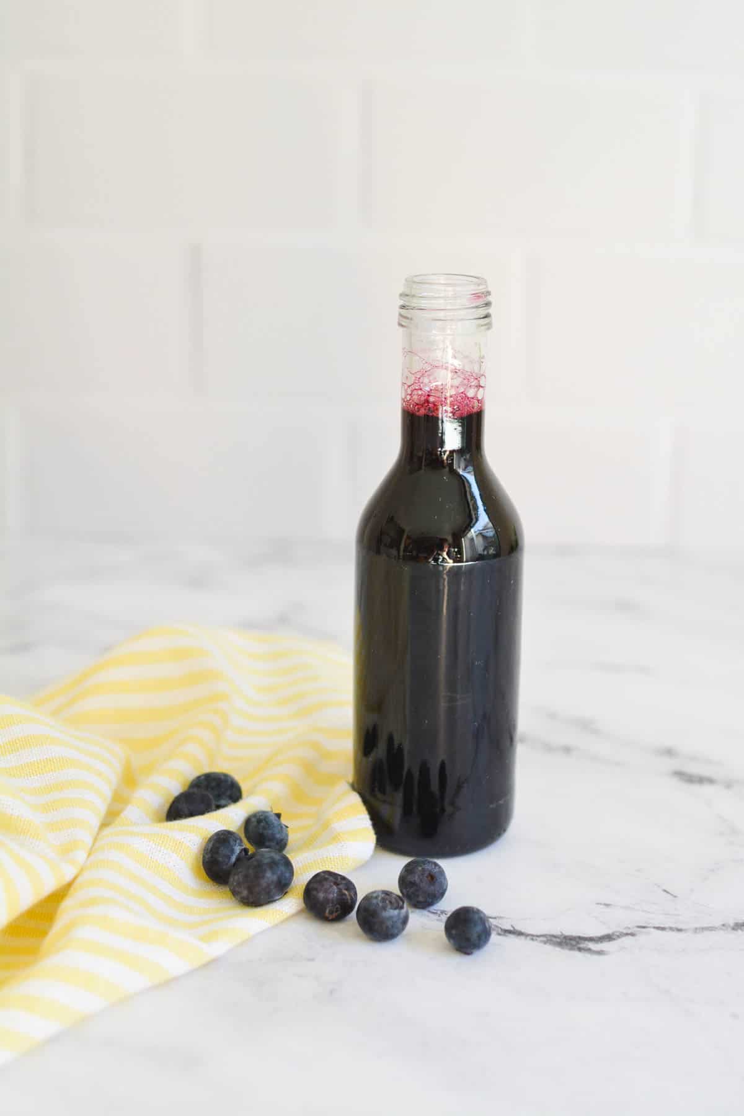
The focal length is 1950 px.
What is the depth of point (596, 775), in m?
0.681
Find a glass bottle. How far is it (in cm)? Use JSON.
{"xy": [438, 596], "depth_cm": 59.2}
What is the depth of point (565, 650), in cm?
81.3
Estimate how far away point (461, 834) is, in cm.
61.7
